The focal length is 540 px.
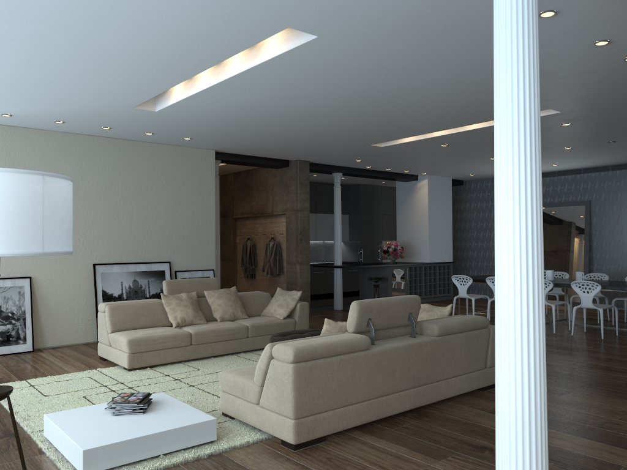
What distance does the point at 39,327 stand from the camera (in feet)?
24.2

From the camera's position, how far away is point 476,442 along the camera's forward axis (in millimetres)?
3797

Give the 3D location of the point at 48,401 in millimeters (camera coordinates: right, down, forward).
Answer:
(-2347, 1475, 4800)

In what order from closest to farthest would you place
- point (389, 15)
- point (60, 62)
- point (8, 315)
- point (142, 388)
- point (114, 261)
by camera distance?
point (389, 15)
point (60, 62)
point (142, 388)
point (8, 315)
point (114, 261)

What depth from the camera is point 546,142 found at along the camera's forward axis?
28.6 ft

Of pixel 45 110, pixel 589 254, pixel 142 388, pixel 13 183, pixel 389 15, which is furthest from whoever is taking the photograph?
pixel 589 254

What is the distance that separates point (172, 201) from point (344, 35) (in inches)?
205

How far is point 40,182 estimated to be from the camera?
2.37m

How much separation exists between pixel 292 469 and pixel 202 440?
72 centimetres

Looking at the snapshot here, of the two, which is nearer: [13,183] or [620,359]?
[13,183]

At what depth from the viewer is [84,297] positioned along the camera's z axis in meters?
7.75

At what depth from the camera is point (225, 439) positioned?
3854 millimetres

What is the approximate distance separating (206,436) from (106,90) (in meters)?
3.68

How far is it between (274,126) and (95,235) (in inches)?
121

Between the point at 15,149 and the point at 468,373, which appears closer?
the point at 468,373

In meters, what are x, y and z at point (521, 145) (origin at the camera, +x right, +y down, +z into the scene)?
(0.75, -0.32, 1.95)

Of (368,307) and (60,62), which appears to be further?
(60,62)

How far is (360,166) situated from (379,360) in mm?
7442

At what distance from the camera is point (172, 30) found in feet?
13.3

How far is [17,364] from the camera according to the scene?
642 cm

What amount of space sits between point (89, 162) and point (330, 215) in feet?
24.7

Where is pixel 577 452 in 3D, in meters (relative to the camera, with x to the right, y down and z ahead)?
(1.75, 1.45, 3.61)

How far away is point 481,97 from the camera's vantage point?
5978 mm
